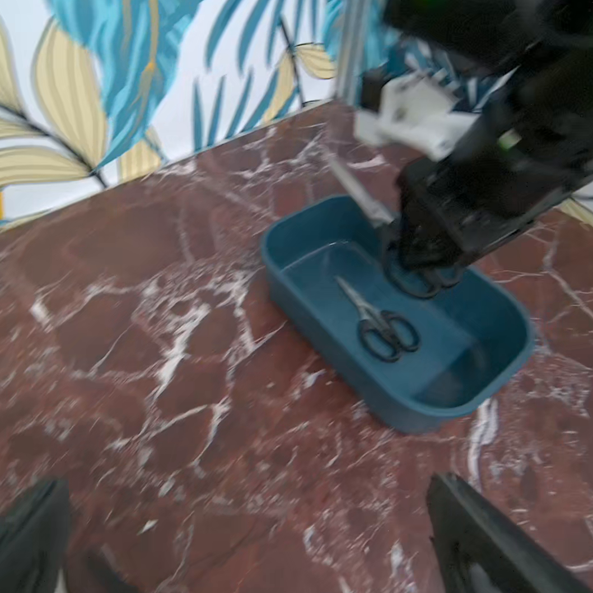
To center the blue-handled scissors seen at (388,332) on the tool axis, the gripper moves 149mm to the right and 141mm down.
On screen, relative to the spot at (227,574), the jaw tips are higher.
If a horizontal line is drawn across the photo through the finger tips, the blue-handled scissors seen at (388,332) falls above it.
